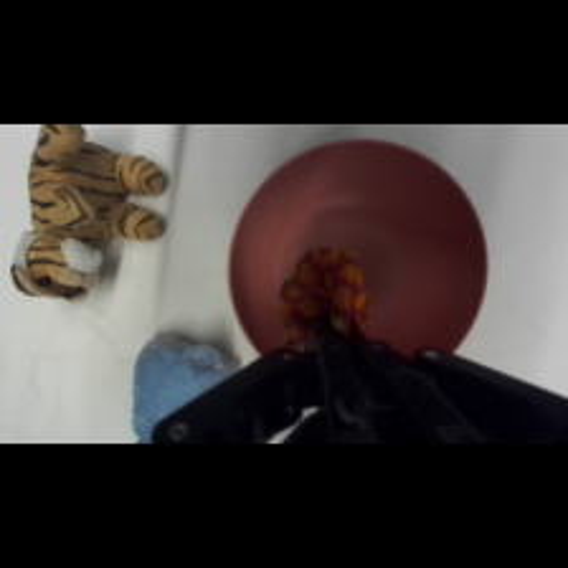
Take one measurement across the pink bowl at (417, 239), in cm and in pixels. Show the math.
Actual span ≈ 16.7 cm
Edges: (232, 248), (485, 248)
Apparent span = 485 - 232 = 253 px
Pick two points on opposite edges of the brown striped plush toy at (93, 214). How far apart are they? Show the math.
Actual span ≈ 11.7 cm
Edges: (79, 298), (105, 151)
Apparent span = √((105 - 79)² + (298 - 151)²) = 149 px
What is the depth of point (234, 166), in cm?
26.2
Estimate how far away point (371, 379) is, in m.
0.11
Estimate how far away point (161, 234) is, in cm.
26.2
